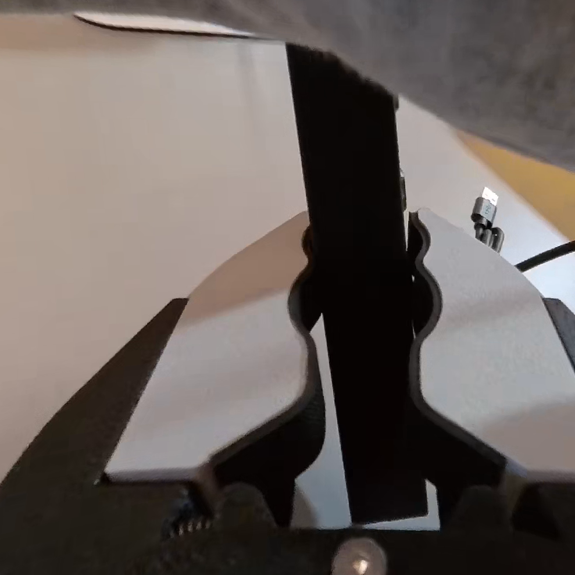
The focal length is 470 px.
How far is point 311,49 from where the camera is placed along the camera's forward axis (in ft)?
0.294

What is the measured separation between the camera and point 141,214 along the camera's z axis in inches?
9.34

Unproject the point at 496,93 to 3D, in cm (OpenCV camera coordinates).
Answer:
(2.4, -2.2, 4.8)

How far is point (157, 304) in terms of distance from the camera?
0.208m

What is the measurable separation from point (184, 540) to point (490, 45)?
63 millimetres

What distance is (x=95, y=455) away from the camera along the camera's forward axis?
7.3 cm

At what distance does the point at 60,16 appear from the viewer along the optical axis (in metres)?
0.330

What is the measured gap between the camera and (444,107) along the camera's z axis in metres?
0.061

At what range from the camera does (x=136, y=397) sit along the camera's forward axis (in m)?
0.081

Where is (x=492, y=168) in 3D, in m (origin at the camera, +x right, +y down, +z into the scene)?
(0.171, -0.100, 0.359)

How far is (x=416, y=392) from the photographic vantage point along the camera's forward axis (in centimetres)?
7.3

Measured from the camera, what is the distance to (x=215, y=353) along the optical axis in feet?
0.283

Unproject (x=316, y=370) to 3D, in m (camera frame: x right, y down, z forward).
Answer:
(0.006, 0.014, 0.080)
